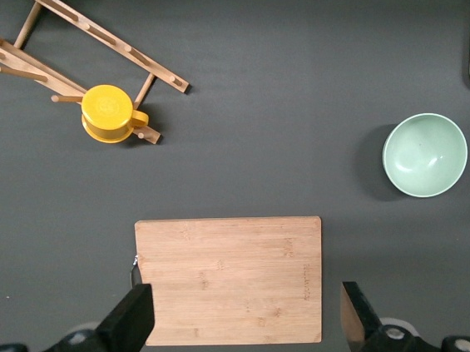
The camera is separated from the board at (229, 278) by 586 millimeters.
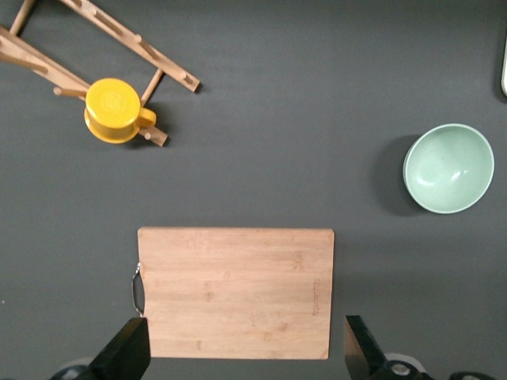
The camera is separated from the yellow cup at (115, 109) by 443 millimeters.
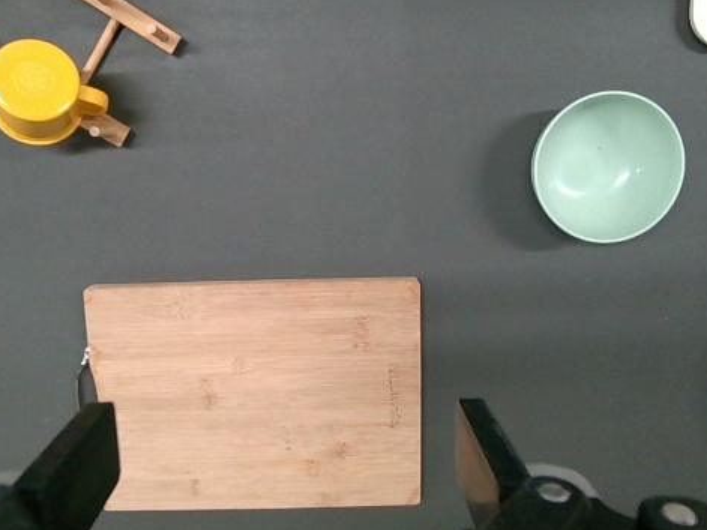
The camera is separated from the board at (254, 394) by 587 millimeters.
